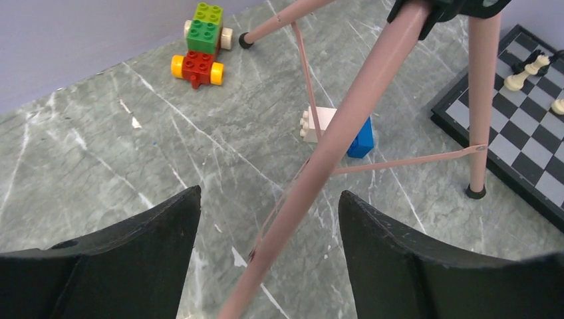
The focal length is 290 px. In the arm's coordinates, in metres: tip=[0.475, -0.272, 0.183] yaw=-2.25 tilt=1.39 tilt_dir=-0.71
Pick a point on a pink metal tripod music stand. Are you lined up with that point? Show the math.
Pink metal tripod music stand: at (396, 41)
Spot straight below the gripper: (251, 254)
Error right in the picture ≈ 0.042 m
Error up in the picture ≈ 0.040 m
Picture right, in the arm's axes = (cos(yaw), sin(yaw)) = (cos(-2.25), sin(-2.25)) = (-0.628, -0.778)
Picture up, in the arm's axes = (-sin(yaw), cos(yaw)) = (0.778, -0.628)
Move = error right × picture right + error up × picture up = 0.042 × (-0.628, -0.778) + 0.040 × (0.778, -0.628) = (0.005, -0.058) m
Target = tip + move = (0.475, -0.272) + (0.005, -0.058) = (0.480, -0.330) m
Distance to move = √(0.005² + (-0.058)²) = 0.058 m
Lined up (within 0.02 m)? 0.058 ≥ 0.02, so no
